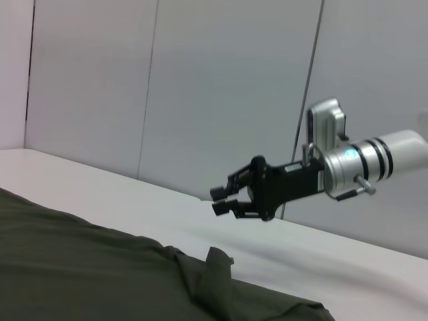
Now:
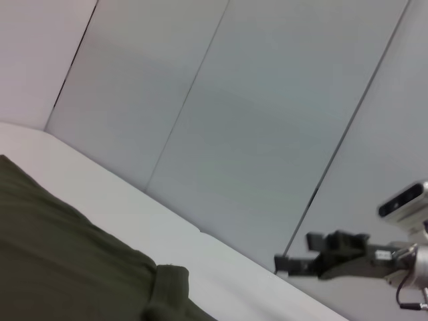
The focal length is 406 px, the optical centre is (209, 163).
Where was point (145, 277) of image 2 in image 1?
[153, 258]
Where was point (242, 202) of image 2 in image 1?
[232, 162]
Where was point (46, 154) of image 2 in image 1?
[31, 168]
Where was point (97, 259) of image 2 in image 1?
[103, 255]
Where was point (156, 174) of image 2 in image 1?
[144, 158]
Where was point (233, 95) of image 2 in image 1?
[195, 60]
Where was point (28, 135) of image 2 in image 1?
[9, 155]
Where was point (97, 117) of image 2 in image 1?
[70, 118]
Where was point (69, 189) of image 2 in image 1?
[62, 196]
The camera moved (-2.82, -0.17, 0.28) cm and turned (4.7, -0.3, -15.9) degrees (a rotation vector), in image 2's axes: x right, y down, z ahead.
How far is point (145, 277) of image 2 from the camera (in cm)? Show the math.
Same point in image 1: (153, 258)
Lens distortion: small
Corrected for the turn = (153, 258) rotated by (-4.7, 0.3, 15.9) degrees = (125, 274)
Parallax in x = 125 − 145 = -20 px
Pixels from centre = 125 − 209 = -84 px
Depth = (focal length × move right − pixels from centre × move ahead) / parallax = (406 × (-2.82) − (-84) × 0.28) / (-20) = (-1144.92 − (-23.52)) / (-20) = -1121.4 / (-20) = 56.1 cm
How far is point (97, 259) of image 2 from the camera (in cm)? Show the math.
Same point in image 1: (103, 255)
Lens distortion: small
Corrected for the turn = (103, 255) rotated by (-4.7, 0.3, 15.9) degrees = (77, 257)
Parallax in x = 77 − 97 = -20 px
Pixels from centre = 77 − 209 = -132 px
Depth = (focal length × move right − pixels from centre × move ahead) / parallax = (406 × (-2.82) − (-132) × 0.28) / (-20) = (-1144.92 − (-36.96)) / (-20) = -1107.96 / (-20) = 55.4 cm
